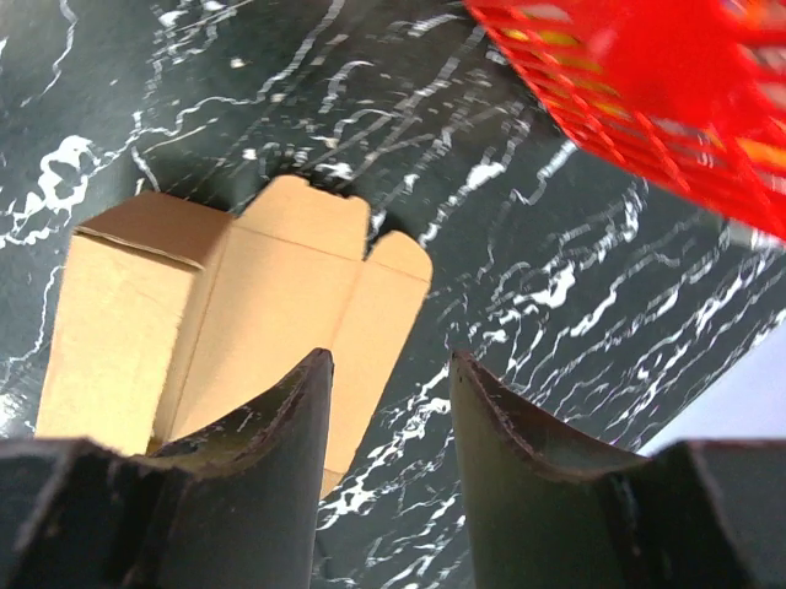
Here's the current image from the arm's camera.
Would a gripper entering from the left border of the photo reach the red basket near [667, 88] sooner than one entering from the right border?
no

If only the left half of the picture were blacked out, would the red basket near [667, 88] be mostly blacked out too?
no

